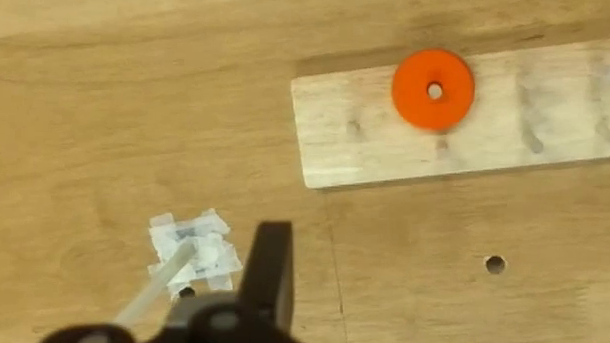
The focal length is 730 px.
(1) Checking: how far is the board at <327, 146> from my camera right now in m? Number only.
Solution: 0.352
(2) please estimate depth for the disc at <452, 91>
(Unit: m) Number only.
Solution: 0.330
(3) What's the z-distance of the point at <261, 147> from the camera in m? Number only.
Solution: 0.368
(4) Checking: how far is the point at <600, 299> from my camera right now in m? Number only.
Solution: 0.355
(5) What's the spatial distance between the point at <294, 176> and the disc at <452, 91> in m? Number only.
Solution: 0.091
(6) Estimate the distance from the camera to the point at <103, 98>. (Unit: m) Number only.
Solution: 0.376
